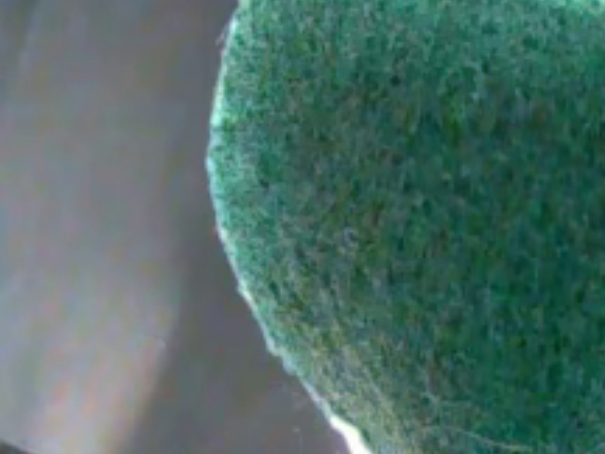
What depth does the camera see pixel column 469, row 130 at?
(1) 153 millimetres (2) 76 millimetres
(2) 76 millimetres

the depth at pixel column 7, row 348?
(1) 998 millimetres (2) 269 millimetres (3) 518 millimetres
(2) 269 millimetres

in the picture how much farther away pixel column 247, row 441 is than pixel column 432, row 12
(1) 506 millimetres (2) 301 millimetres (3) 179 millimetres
(3) 179 millimetres

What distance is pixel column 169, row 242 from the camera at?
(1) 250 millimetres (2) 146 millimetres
(1) 250 millimetres

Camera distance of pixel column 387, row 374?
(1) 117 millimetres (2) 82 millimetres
(2) 82 millimetres

